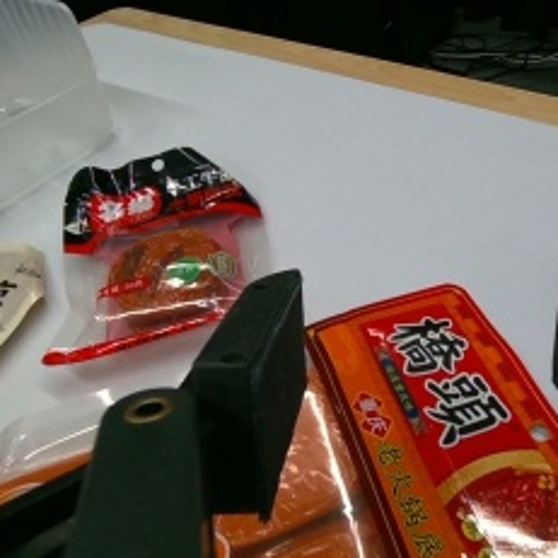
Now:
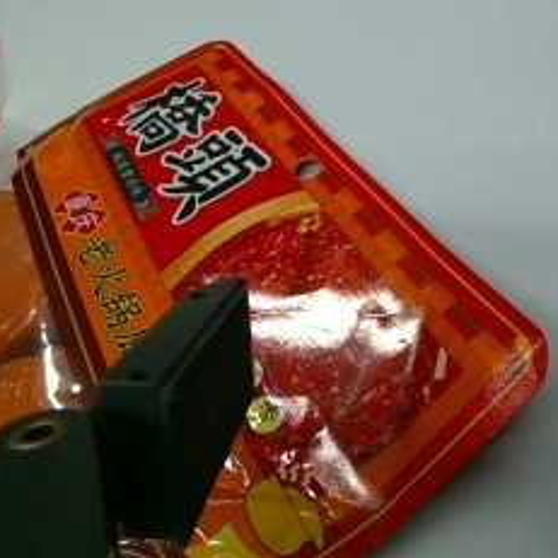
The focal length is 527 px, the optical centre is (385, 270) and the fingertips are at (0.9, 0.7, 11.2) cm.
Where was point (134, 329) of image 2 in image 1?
[424, 532]
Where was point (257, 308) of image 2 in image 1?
[513, 541]
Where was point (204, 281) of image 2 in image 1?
[470, 506]
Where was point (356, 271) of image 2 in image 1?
out of view
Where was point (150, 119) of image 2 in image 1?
[413, 344]
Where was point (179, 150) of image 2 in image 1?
[438, 381]
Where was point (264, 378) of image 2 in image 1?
out of view
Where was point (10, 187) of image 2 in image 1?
[313, 366]
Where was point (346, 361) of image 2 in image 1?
out of view
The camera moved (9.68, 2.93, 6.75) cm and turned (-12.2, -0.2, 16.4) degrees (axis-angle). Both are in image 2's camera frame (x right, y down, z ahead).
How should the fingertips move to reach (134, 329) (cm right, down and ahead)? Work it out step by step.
In image 1: (424, 532)
Lens distortion: small
With the camera's turn undone = (424, 532) rotated by (12.2, 0.2, -16.4) degrees = (475, 385)
Shift in x = 475 - 134 = 341 px
Pixels from centre = 475 - 385 = 90 px
Depth = (focal length · move right - pixels from centre · move ahead) / shift = (527 · 9.68 - 90 · 6.75) / 341 = (5101.36 - 607.5) / 341 = 4493.86 / 341 = 13.2 cm
Right of the camera = (x - centre x) · depth / focal length = (134 - 385) · 13.2 / 527 = -6.3 cm
Down from the camera = (y - centre y) · depth / focal length = (329 - 270) · 13.2 / 527 = 1.5 cm
From the fingertips = (right, down, depth) - fingertips = (-6.3, 1.5, 13.2) - (0.9, 0.7, 11.2) = (-7.2, 0.8, 2.0) cm
Between the fingers? no
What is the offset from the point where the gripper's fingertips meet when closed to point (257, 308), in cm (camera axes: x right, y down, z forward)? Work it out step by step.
In image 1: (513, 541)
Lens distortion: small
With the camera's turn undone = (513, 541) rotated by (12.2, 0.2, -16.4) degrees = (557, 370)
Shift in x = 557 - 257 = 300 px
Pixels from centre = 557 - 385 = 172 px
Depth = (focal length · move right - pixels from centre · move ahead) / shift = (527 · 9.68 - 172 · 6.75) / 300 = (5101.36 - 1161) / 300 = 3940.36 / 300 = 13.1 cm
Right of the camera = (x - centre x) · depth / focal length = (257 - 385) · 13.1 / 527 = -3.2 cm
Down from the camera = (y - centre y) · depth / focal length = (308 - 270) · 13.1 / 527 = 0.9 cm
From the fingertips = (right, down, depth) - fingertips = (-3.2, 0.9, 13.1) - (0.9, 0.7, 11.2) = (-4.1, 0.2, 1.9) cm
Between the fingers? no
